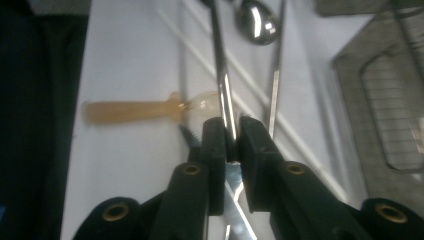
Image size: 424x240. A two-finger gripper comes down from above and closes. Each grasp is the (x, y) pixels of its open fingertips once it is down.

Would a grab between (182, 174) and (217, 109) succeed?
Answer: No

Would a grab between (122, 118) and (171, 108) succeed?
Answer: No

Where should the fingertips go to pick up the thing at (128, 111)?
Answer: [[139, 136], [154, 91]]

